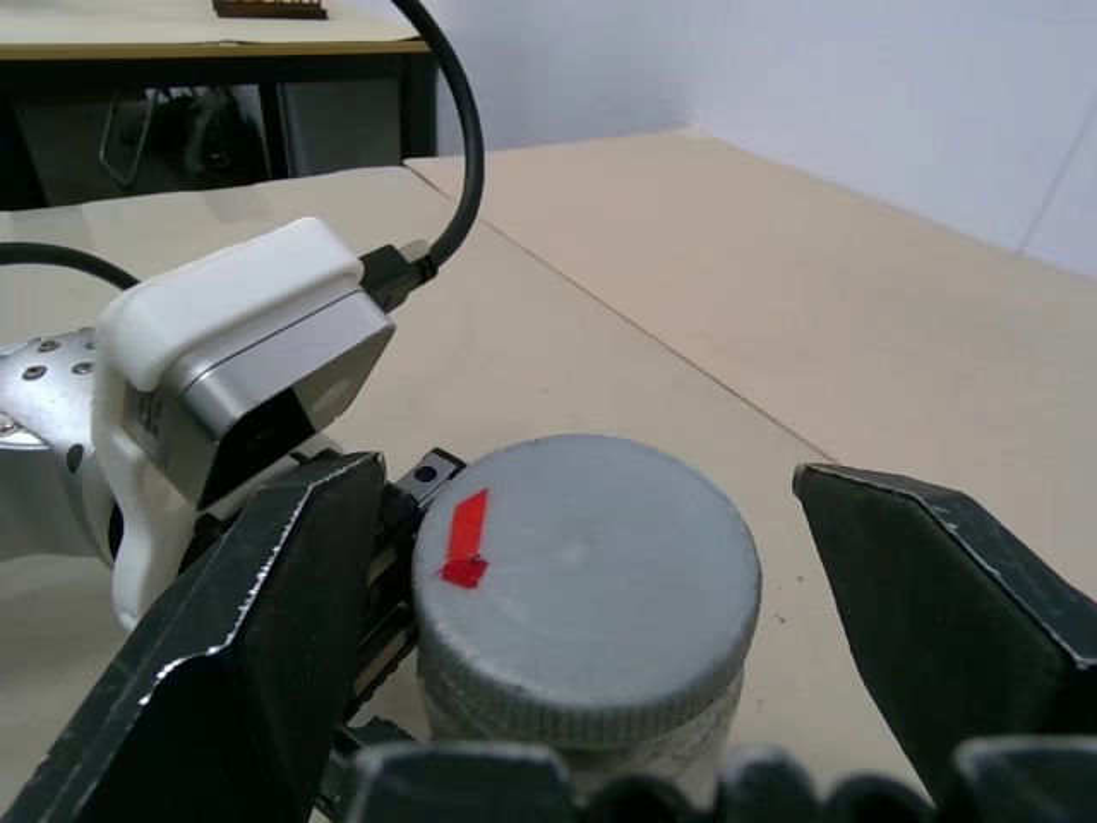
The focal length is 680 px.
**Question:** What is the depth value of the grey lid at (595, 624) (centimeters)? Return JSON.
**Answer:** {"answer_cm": 8.4}

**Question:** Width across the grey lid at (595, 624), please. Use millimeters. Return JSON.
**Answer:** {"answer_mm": 49}

